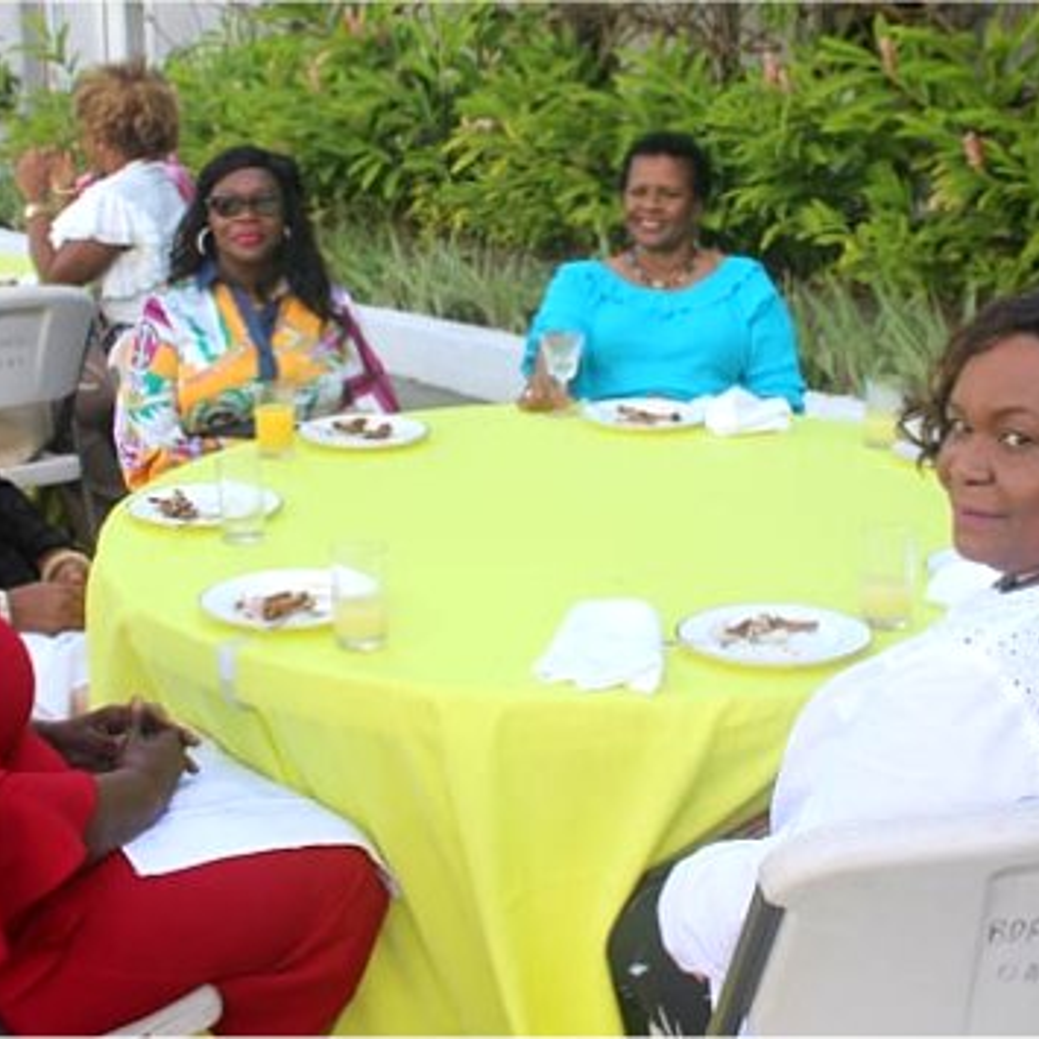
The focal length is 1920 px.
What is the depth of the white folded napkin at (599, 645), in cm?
244.5
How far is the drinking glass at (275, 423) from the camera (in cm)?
358.3
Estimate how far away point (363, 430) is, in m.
3.755
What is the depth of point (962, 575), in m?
2.736
